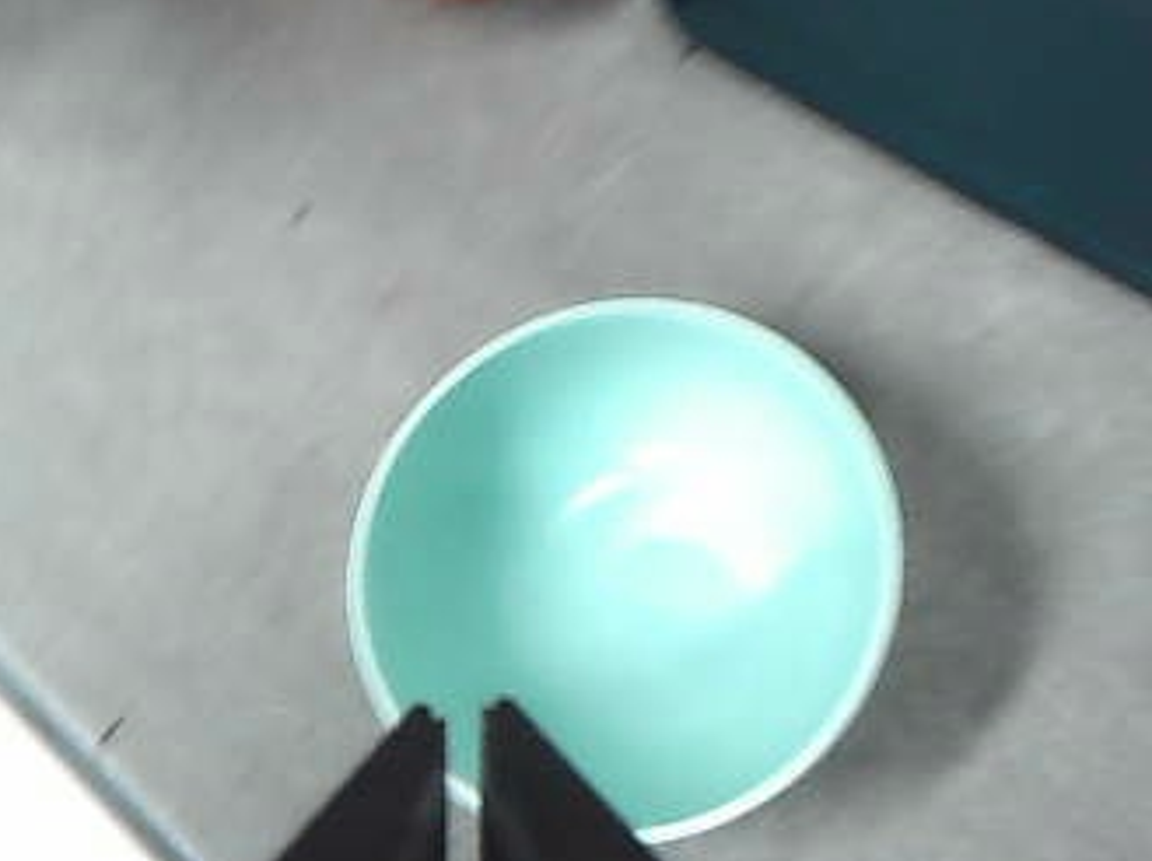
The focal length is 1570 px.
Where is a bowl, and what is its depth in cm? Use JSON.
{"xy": [632, 519], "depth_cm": 39.7}
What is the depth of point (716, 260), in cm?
41.9
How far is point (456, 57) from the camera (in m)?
0.471
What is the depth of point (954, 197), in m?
0.402
